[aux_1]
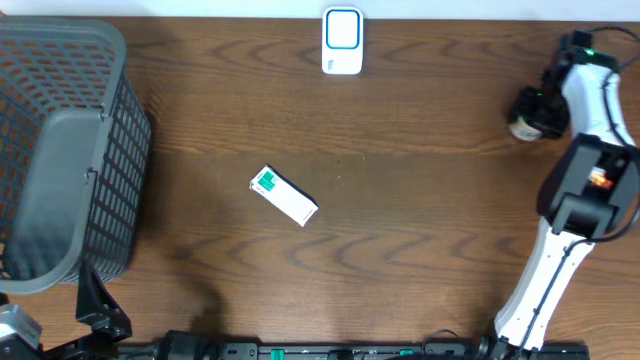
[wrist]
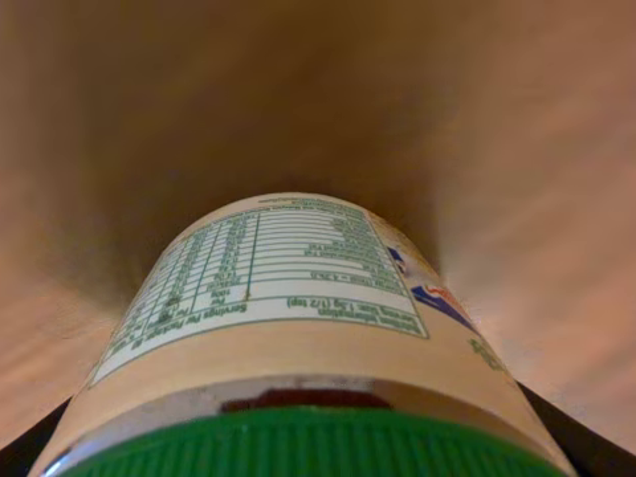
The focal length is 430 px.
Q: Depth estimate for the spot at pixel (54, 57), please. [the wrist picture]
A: 8.3cm
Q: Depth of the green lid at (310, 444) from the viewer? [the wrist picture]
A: 4.5cm
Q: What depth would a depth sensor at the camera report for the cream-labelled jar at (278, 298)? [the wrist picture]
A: 6.3cm
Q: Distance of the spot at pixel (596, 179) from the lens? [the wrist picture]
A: 10.2cm
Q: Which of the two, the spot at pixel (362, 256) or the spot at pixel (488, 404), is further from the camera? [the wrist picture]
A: the spot at pixel (362, 256)
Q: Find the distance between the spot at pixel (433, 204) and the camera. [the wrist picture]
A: 10.1cm
